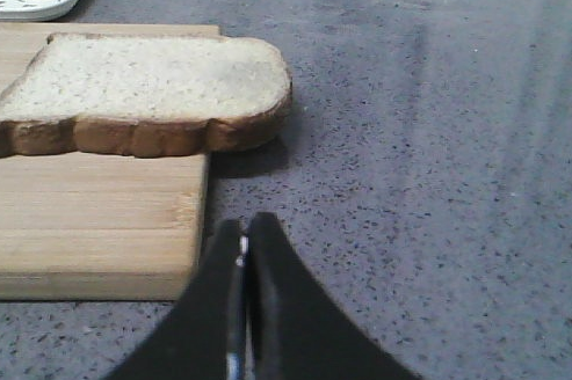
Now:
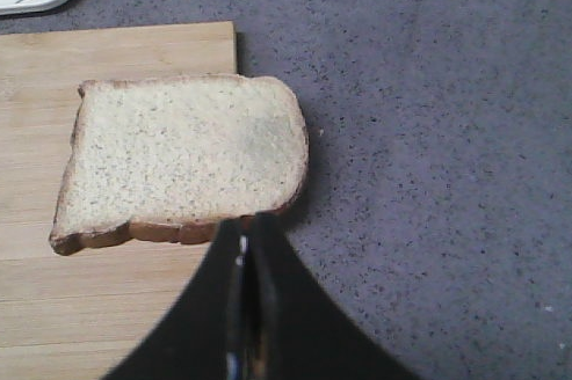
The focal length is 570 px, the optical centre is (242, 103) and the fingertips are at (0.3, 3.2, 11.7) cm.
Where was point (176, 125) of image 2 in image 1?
[147, 62]
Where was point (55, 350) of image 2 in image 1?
out of view
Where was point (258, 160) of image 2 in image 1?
[233, 86]
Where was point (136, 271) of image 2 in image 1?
[72, 175]
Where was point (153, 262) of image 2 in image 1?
[95, 169]
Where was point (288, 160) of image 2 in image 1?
[267, 87]
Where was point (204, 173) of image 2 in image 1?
[171, 91]
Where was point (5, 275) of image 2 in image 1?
out of view
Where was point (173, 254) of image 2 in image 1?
[121, 164]
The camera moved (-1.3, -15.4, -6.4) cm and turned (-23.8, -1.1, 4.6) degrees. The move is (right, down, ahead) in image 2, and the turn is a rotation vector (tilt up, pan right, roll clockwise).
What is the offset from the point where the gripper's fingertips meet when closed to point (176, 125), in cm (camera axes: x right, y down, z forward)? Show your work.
Match in image 1: (147, 62)
Lens distortion: small
With the camera's turn undone = (147, 62) rotated by (23.8, 1.1, -4.6) degrees = (133, -189)
Shift in y = -189 - 125 = -314 px
Pixels from centre = -189 - 103 = -292 px
Depth = (focal length * move down - pixels from centre * move ahead) / shift = (570 * (-15.4) - (-292) * (-6.4)) / (-314) = (-8778 - 1868.8) / (-314) = -10646.8 / (-314) = 33.9 cm
Right of the camera = (x - centre x) * depth / focal length = (176 - 242) * 33.9 / 570 = -3.9 cm
Down from the camera = (y - centre y) * depth / focal length = (125 - 103) * 33.9 / 570 = 1.3 cm
Offset = (right, down, depth) - fingertips = (-3.9, 1.3, 33.9) - (0.3, 3.2, 11.7) = (-4.2, -1.9, 22.2) cm
Would the fingertips close on that exact spot? no
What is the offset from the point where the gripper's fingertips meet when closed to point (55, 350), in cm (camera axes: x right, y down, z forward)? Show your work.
Match in image 1: out of view, so can't triangulate
Depth ~ 28.0 cm
Right of the camera ~ -9.1 cm
Down from the camera ~ 12.0 cm
Offset = (right, down, depth) - fingertips = (-9.1, 12.0, 28.0) - (0.3, 3.2, 11.7) = (-9.4, 8.8, 16.3) cm
Would the fingertips close on that exact spot? no
